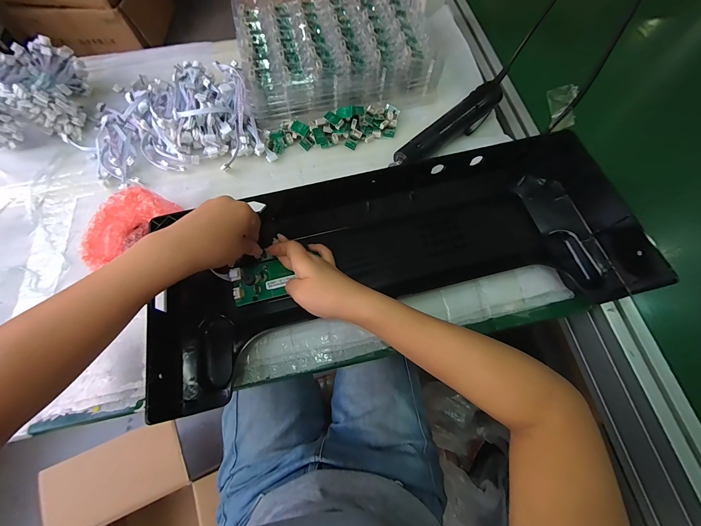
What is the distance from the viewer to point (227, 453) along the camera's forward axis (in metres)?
0.482

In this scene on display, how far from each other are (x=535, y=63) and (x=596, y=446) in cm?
114.3

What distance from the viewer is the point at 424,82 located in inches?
17.15

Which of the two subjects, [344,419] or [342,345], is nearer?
[342,345]

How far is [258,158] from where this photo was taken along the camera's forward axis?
16.79 inches

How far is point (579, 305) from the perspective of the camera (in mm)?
348

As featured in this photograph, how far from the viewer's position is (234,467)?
464mm

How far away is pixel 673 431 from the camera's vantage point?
0.987 feet

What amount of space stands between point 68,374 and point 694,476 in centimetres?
56.5

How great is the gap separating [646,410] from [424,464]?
0.933 ft

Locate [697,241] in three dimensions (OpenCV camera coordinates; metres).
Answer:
(1.106, -0.069, 0.941)

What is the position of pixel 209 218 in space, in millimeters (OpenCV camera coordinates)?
(-128, -41, 268)

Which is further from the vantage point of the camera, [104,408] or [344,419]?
[344,419]

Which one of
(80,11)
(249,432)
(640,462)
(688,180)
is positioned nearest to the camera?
(640,462)

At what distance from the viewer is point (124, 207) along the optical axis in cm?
35.0

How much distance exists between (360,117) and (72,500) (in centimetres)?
109.2

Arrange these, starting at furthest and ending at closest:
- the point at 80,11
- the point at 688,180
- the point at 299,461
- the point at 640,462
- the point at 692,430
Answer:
the point at 80,11
the point at 688,180
the point at 299,461
the point at 640,462
the point at 692,430

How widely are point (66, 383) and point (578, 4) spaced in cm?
134.4

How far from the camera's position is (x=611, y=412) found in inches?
14.05

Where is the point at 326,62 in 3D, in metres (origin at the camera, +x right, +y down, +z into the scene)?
(-0.034, -0.286, 0.421)

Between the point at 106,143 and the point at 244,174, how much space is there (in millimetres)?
206

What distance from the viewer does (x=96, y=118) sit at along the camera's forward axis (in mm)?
449
